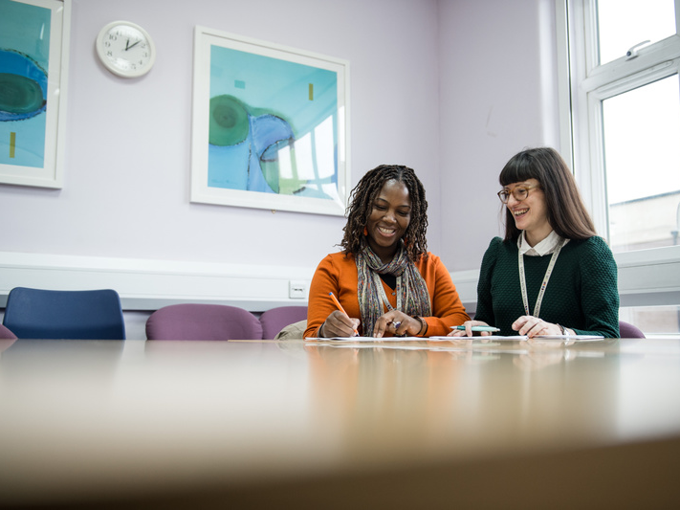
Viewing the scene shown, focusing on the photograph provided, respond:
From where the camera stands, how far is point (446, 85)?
11.9ft

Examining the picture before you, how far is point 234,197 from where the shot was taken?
9.60 ft

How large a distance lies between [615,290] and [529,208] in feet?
1.25

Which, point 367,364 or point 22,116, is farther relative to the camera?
point 22,116

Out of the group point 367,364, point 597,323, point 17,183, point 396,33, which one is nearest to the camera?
point 367,364

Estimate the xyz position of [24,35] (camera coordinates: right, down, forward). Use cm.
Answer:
(-153, -106, 257)

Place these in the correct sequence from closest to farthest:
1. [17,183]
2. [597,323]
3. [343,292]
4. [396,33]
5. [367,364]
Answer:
[367,364] < [597,323] < [343,292] < [17,183] < [396,33]

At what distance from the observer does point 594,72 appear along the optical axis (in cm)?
276

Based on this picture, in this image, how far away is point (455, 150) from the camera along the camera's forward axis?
349 centimetres

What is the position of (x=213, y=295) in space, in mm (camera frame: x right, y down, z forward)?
(-665, 212, 2772)

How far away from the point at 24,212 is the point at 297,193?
4.56 feet

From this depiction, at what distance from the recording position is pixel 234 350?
1.24 ft

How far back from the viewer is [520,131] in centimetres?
299

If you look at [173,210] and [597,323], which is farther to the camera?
[173,210]

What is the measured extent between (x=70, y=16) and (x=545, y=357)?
304 cm

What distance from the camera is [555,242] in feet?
5.54

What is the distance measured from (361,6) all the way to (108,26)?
1.59 meters

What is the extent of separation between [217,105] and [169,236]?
777 millimetres

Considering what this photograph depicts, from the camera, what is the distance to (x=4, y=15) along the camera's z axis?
253 centimetres

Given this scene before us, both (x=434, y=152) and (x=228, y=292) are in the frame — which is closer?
(x=228, y=292)

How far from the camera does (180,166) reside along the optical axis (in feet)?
9.37

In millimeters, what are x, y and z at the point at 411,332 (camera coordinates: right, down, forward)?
(213, 230, 1547)

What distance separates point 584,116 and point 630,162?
1.23ft
